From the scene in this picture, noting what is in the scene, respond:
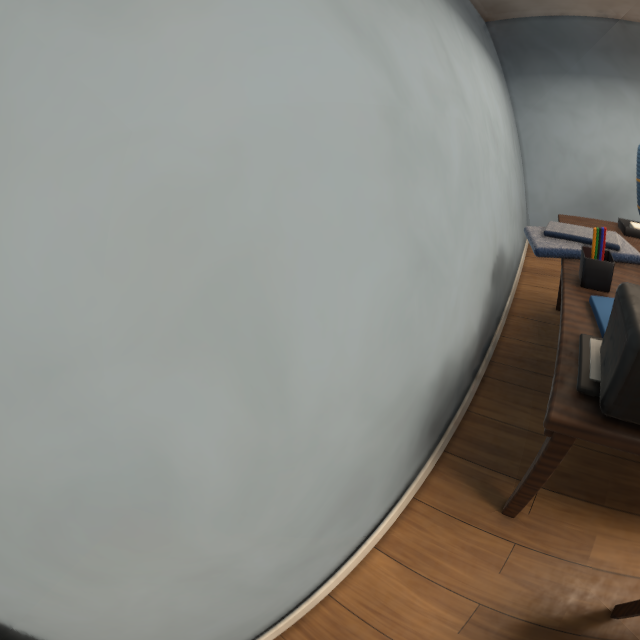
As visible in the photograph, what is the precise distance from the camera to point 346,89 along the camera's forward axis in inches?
14.97

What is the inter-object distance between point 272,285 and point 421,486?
45.35 inches

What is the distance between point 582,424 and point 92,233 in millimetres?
839

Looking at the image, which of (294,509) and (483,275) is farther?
(483,275)

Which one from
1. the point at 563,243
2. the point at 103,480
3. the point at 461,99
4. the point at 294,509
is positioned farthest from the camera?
the point at 563,243

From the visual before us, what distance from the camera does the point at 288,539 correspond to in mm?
505

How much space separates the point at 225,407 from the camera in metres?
0.349

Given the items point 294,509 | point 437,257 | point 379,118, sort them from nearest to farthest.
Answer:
point 379,118, point 294,509, point 437,257

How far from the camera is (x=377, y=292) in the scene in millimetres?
540

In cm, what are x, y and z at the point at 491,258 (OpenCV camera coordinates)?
(89.5, -32.1, 123.5)

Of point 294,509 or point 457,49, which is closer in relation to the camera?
point 294,509

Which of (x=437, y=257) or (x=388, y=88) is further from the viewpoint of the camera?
(x=437, y=257)

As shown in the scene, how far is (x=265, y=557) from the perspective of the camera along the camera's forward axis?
0.463 meters

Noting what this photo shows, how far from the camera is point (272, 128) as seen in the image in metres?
0.311

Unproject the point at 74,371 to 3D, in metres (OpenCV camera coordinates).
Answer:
(-0.256, 0.054, 0.206)

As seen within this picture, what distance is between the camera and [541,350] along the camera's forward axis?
1.394 metres

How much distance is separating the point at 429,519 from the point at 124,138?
1.394 m

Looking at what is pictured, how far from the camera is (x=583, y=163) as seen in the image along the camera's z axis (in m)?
1.717

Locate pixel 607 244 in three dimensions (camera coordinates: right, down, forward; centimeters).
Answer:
(127.2, -33.4, 71.8)

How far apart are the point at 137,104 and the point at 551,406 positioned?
2.789ft

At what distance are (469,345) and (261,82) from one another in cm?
124.0

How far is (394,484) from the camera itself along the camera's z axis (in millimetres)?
867

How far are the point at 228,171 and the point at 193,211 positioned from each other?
67 millimetres
